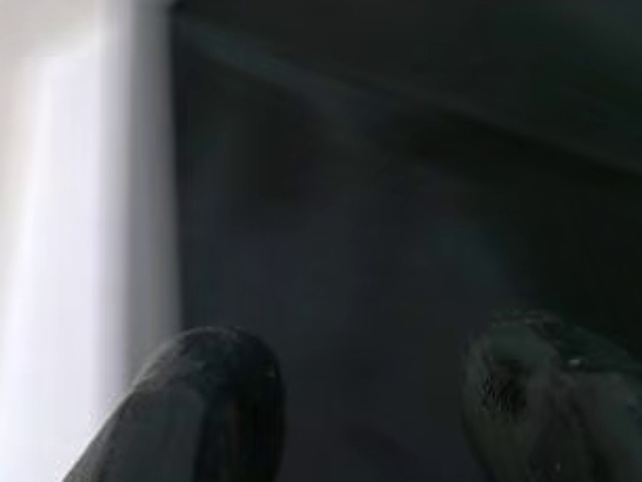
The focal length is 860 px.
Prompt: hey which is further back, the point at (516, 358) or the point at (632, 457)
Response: point at (516, 358)

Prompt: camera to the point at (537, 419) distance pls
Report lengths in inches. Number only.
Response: 3

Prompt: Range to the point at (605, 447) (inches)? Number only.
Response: 3

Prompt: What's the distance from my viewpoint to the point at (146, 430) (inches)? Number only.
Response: 3

